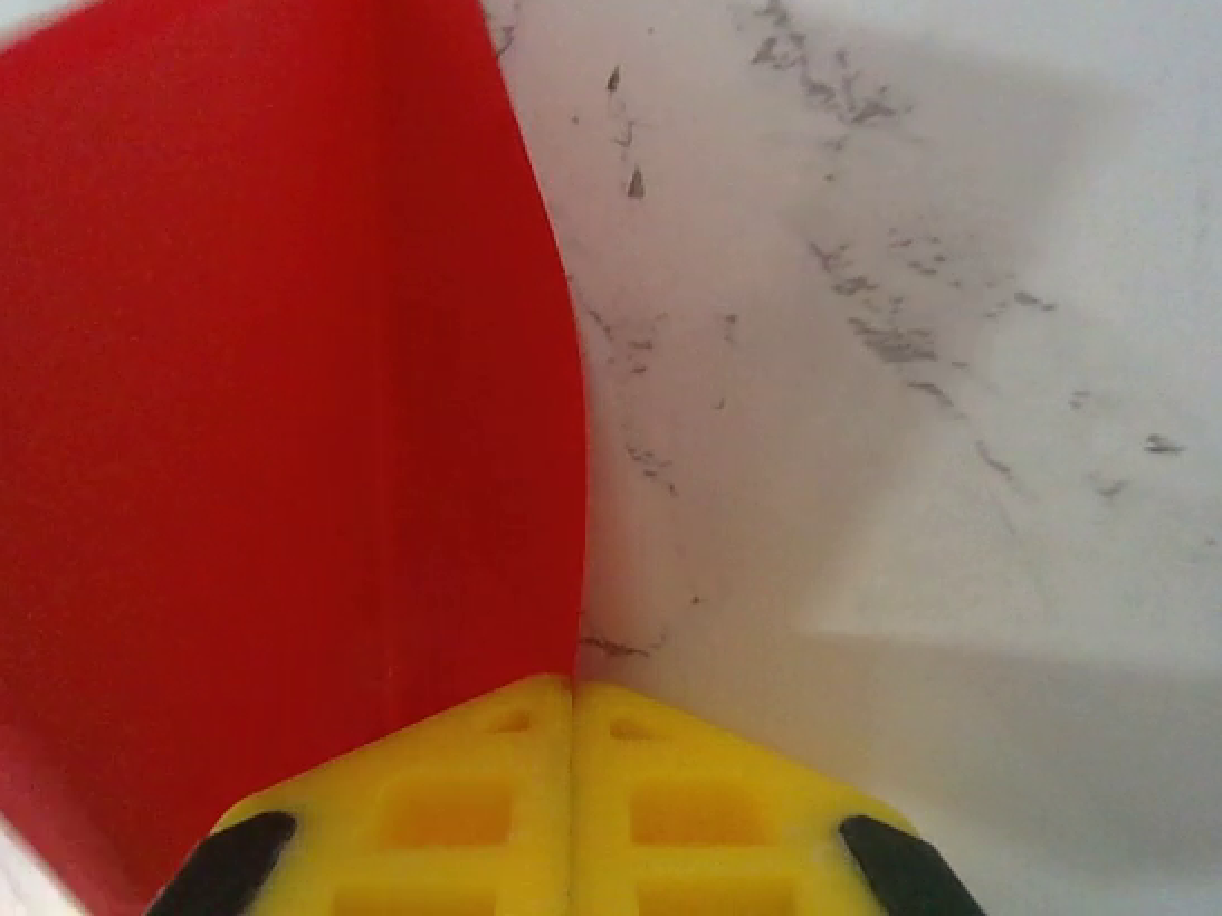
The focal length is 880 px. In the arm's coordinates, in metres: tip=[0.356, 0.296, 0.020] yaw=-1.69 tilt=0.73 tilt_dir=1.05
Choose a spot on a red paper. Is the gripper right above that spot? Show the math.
Red paper: at (217, 378)
Spot straight below the gripper: (608, 703)
Error right in the image: about -0.029 m
Error up in the image: about 0.037 m
Image right, in the arm's axes = (cos(yaw), sin(yaw)) = (cos(-1.69), sin(-1.69)) = (-0.119, -0.993)
Image up, in the arm's axes = (-sin(yaw), cos(yaw)) = (0.993, -0.119)
Move = error right * image right + error up * image up = -0.029 * (-0.119, -0.993) + 0.037 * (0.993, -0.119) = (0.040, 0.024) m
New position = tip + move = (0.356, 0.296) + (0.040, 0.024) = (0.396, 0.320) m
Distance to move = sqrt(0.040^2 + 0.024^2) = 0.047 m
Lined up (within 0.02 m)? 0.047 >= 0.02, so no
